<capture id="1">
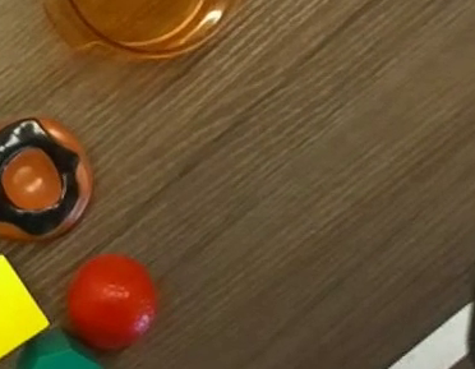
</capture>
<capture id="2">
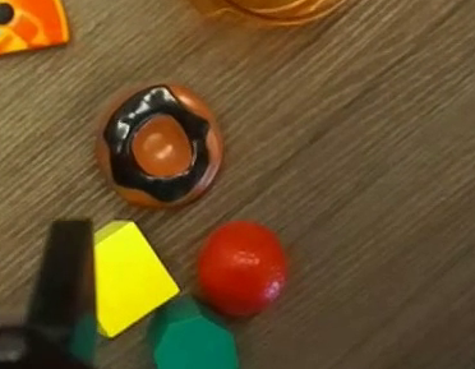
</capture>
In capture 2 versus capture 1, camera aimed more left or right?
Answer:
left
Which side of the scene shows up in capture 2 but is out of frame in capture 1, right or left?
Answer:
left
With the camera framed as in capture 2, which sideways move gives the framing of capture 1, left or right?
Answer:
right
